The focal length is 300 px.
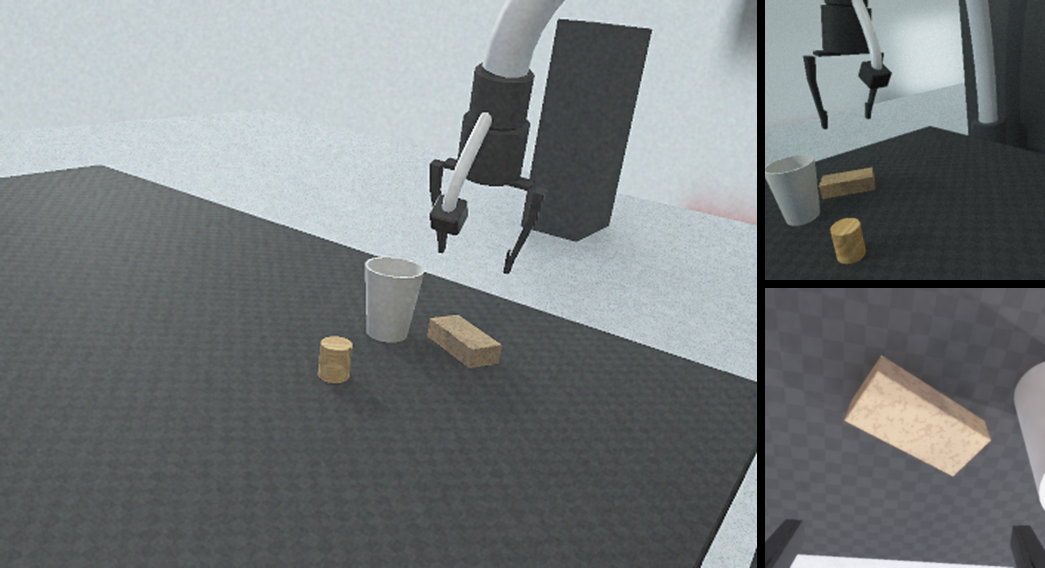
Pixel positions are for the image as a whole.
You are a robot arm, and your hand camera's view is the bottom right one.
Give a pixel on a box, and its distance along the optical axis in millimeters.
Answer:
[917, 418], 205 millimeters

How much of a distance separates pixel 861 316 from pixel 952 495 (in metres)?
0.185

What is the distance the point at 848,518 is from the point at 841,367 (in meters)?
0.168

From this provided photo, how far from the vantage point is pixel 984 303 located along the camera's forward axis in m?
0.185

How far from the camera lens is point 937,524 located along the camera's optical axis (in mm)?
317

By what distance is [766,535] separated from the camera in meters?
0.332

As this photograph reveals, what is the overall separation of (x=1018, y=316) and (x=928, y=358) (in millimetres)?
66

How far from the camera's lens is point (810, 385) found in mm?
224

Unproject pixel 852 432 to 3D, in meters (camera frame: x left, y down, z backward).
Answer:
(0.042, 0.003, -0.248)

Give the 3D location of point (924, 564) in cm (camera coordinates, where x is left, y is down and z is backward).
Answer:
(-11.0, 78.0, -169.7)

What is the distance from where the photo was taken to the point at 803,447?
259 mm

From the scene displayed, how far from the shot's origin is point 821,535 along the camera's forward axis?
331 millimetres

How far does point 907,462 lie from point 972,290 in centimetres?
14.9

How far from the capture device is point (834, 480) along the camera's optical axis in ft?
0.922

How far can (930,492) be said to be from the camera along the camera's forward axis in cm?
28.8
